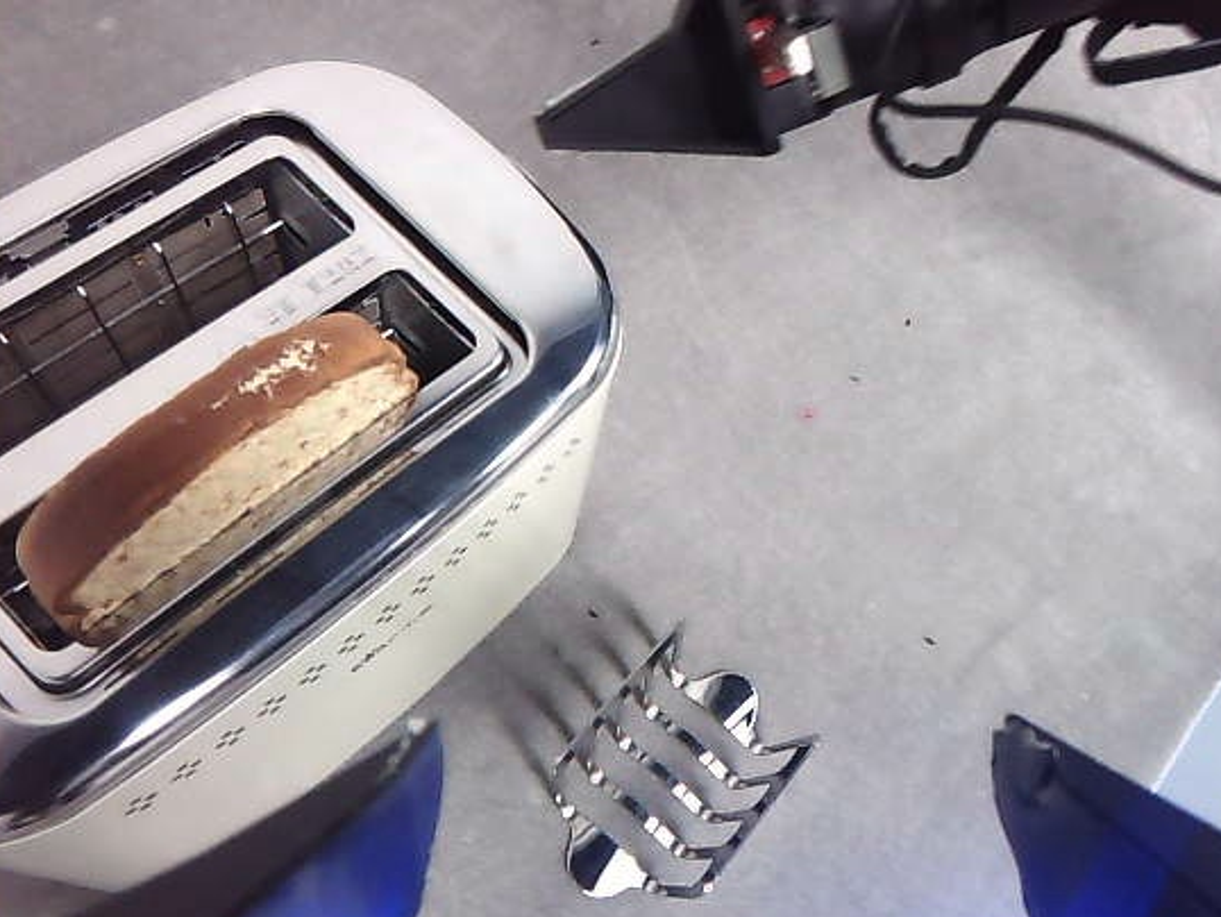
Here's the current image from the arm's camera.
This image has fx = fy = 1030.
> what length is the bread
3.8 inches.
> What's the depth of the toaster in this frame?
13.2 inches.
> So how far is the bread at column 200, row 475 from the toaster at column 273, row 205?
5.7 inches.
